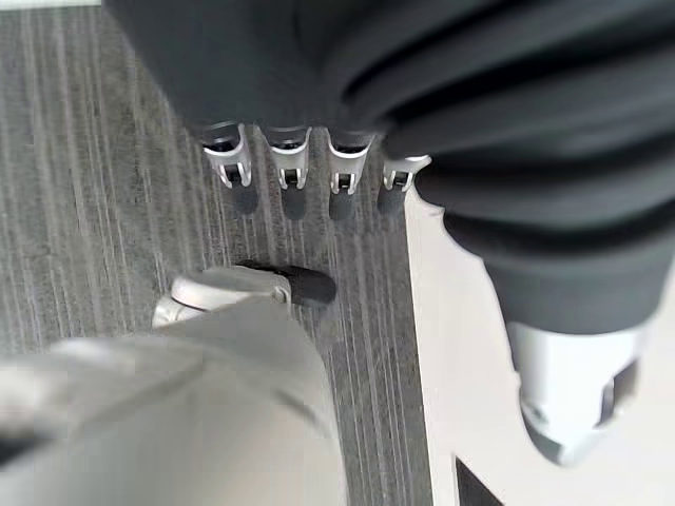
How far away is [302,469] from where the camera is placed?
135mm

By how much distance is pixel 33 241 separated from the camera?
554mm

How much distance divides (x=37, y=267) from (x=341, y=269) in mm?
521

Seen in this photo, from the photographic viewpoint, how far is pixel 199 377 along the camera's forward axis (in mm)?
142

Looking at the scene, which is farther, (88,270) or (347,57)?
(88,270)

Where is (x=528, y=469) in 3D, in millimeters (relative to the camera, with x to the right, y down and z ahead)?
(206, 221, 370)

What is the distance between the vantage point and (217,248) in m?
0.597

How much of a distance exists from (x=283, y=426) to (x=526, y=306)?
10.7 centimetres

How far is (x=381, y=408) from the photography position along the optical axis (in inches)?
25.78

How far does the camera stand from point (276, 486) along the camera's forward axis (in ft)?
0.403

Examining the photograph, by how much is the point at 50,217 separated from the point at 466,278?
68.3cm

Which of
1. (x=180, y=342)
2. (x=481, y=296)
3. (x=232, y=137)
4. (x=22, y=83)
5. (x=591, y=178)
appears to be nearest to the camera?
(x=591, y=178)

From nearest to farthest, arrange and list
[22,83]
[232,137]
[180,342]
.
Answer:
[232,137], [180,342], [22,83]

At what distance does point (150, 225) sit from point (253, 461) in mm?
574

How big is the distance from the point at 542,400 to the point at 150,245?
0.642 metres

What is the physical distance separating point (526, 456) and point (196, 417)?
1.280 feet

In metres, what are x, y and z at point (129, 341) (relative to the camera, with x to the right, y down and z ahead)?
(-0.105, 0.033, 0.161)

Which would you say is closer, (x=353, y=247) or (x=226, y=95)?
(x=226, y=95)

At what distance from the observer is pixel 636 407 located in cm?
24.1

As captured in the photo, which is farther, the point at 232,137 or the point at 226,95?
the point at 232,137

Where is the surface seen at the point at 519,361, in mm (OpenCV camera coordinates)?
(55, 28, 104)

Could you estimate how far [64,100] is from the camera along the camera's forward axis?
1.798 feet

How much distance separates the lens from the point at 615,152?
0.046 m
